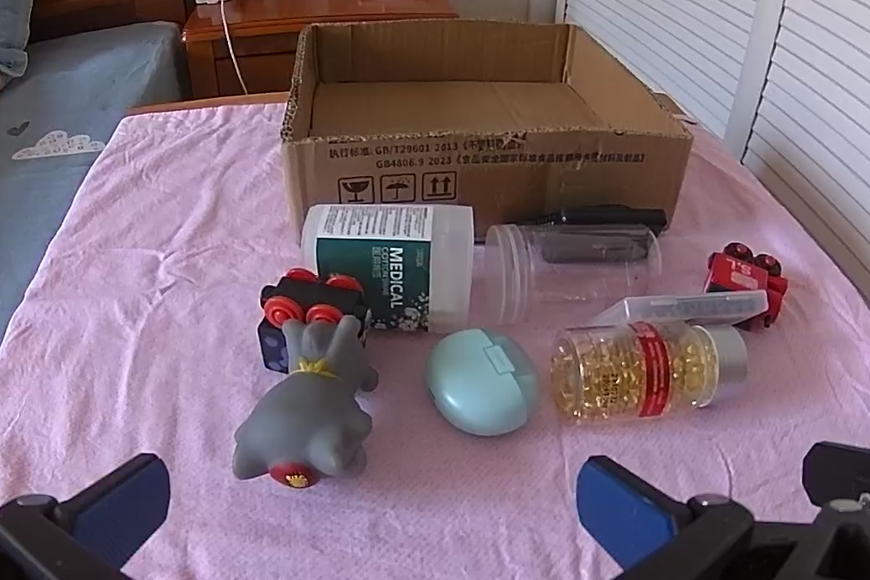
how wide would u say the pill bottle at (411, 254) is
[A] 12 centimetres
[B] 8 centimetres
B
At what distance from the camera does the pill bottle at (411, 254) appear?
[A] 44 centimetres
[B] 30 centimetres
B
